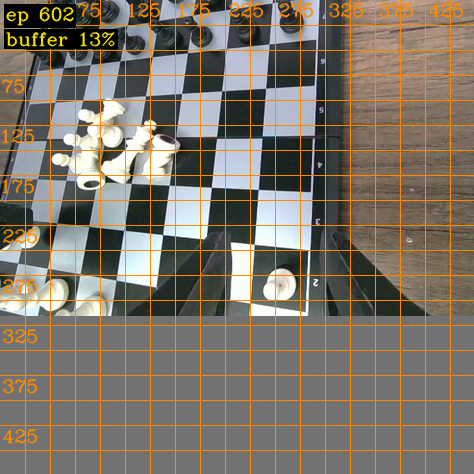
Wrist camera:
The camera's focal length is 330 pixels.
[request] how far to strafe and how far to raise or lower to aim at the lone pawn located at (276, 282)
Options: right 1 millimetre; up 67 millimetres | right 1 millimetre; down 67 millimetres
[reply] right 1 millimetre; down 67 millimetres
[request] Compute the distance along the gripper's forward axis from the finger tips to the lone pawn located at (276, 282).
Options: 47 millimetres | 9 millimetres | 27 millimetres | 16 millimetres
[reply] 47 millimetres
